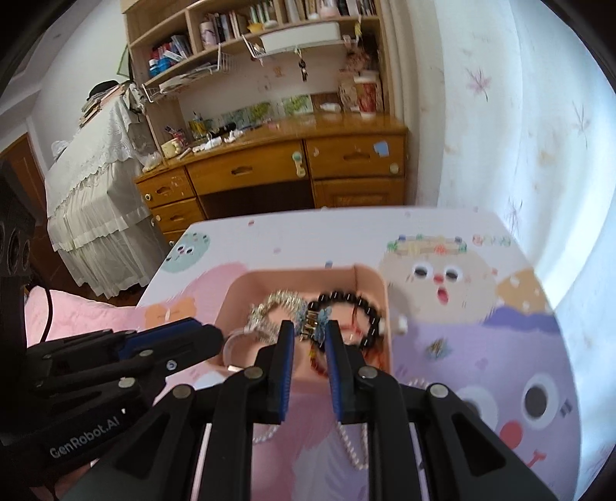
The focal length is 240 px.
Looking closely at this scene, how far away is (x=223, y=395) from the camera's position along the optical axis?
62 mm

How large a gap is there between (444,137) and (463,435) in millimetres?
502

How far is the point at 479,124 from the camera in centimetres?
29.4

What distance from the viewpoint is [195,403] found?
6.2cm

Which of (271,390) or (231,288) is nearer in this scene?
(271,390)

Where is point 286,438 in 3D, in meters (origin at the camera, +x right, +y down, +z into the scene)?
(-0.021, 0.161, 0.176)

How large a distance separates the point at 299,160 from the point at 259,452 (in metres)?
0.790

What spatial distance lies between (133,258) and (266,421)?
1.453 m

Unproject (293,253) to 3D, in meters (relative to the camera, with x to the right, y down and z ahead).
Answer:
(-0.023, -0.019, 0.361)

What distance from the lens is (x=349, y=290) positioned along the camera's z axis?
0.924 ft

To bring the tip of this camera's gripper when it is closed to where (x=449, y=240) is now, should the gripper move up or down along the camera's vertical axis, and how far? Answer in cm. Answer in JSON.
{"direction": "up", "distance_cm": 7.6}

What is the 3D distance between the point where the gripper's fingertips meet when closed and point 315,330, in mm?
118

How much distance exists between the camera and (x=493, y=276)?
0.846 ft

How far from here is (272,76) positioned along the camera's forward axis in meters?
0.932

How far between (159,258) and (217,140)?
29.96 inches

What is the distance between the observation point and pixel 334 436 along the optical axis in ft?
0.564

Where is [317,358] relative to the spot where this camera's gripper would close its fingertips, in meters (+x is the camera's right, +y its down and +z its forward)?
(0.007, 0.057, 0.095)

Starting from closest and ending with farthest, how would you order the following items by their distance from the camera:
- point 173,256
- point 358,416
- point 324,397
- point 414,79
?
point 358,416 → point 324,397 → point 173,256 → point 414,79

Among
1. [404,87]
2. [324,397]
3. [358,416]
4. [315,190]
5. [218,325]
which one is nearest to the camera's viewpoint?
[358,416]

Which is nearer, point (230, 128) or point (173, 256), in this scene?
point (173, 256)

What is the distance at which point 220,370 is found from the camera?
7.69 inches

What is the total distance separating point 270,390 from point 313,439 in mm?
157

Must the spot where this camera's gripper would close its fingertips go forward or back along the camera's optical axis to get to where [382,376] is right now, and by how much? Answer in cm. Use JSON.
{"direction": "back", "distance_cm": 5.7}

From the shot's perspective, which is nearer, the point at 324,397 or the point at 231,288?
the point at 324,397

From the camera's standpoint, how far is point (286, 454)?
0.164 m

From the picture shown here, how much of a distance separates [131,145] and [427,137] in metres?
1.305

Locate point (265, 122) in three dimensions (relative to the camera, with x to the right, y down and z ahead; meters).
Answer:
(-0.214, -0.699, 0.991)
